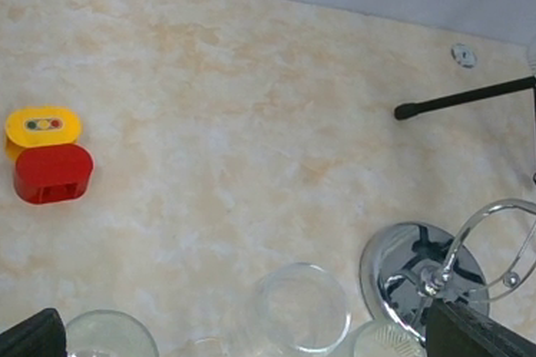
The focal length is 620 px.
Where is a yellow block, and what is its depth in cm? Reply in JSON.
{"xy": [43, 126], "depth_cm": 53.0}
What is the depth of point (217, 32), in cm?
70.2
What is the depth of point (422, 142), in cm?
74.6
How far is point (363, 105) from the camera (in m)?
0.738
